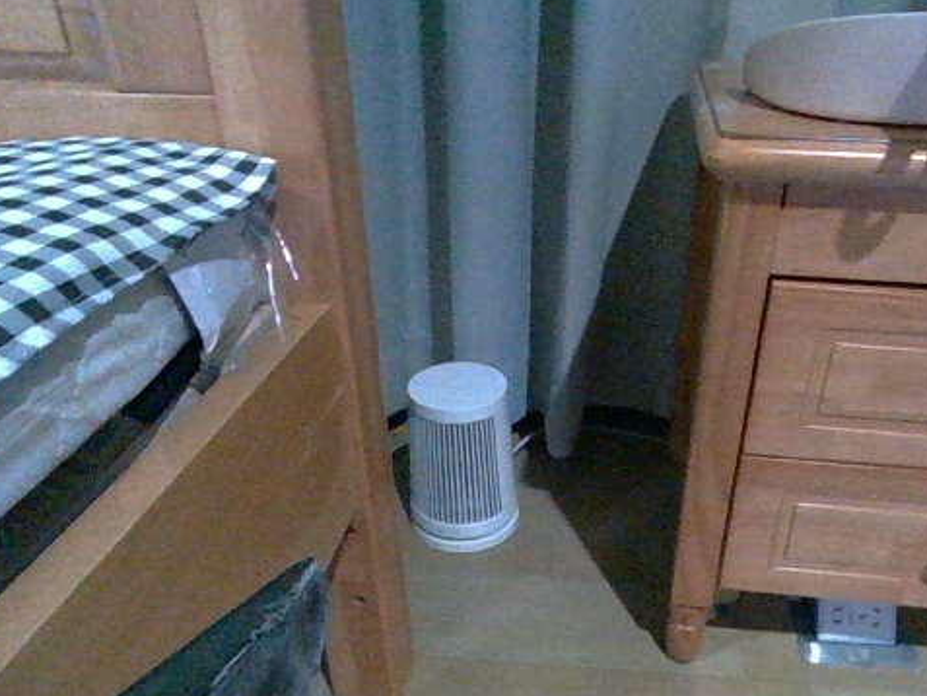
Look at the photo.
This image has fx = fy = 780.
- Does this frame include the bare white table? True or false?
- false
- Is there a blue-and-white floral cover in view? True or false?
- false
